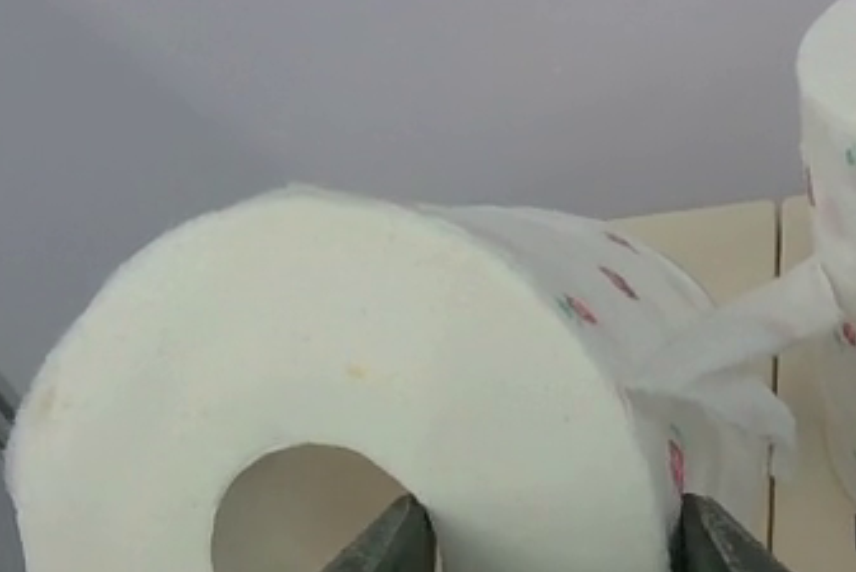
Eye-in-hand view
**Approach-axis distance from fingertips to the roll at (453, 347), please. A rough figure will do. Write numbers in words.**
One centimetre

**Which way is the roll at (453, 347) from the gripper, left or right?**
Left

